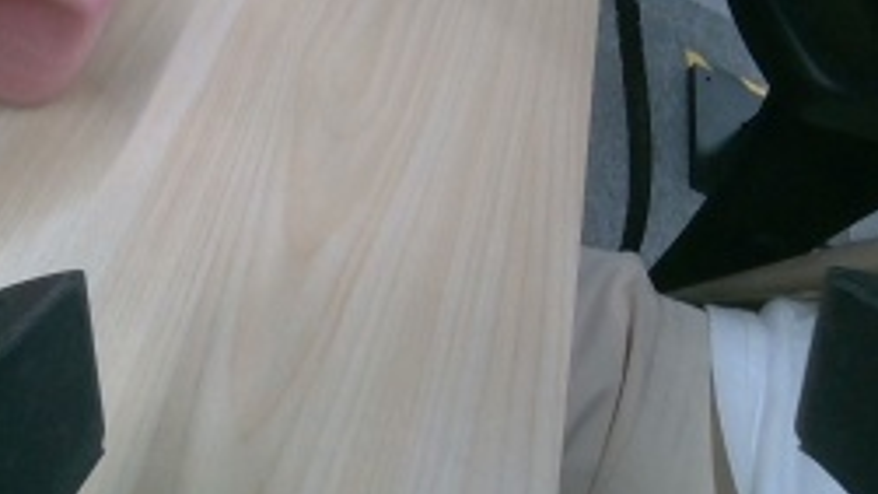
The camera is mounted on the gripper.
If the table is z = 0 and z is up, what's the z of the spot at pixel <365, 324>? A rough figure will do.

around 0 centimeters

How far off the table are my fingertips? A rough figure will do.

around 6 centimeters

